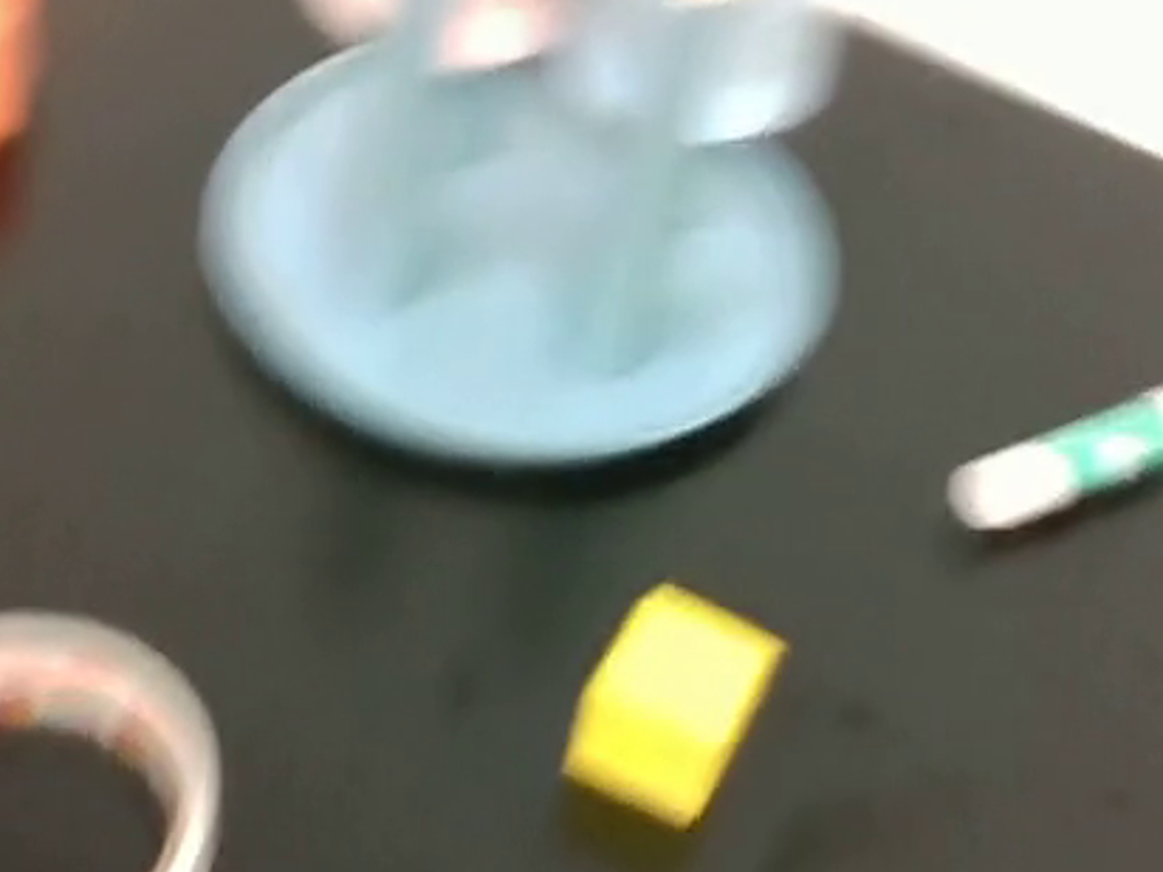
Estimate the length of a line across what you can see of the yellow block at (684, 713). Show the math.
Physical size ≈ 3.4 cm
Opposite edges: (596, 669), (737, 739)
Apparent size = √((737 − 596)² + (739 − 669)²) = 157 px
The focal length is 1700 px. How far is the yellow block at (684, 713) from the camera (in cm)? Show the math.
Distance from the camera = focal length × physical size / apparent size = 1700 × 3.4 / 157 = 36.8 cm
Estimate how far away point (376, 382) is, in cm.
44.1
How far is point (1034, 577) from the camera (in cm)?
44.7
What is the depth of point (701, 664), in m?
0.376
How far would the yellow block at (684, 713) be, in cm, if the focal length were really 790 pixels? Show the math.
Distance from the camera = focal length × physical size / apparent size = 790 × 3.4 / 157 = 17.1 cm
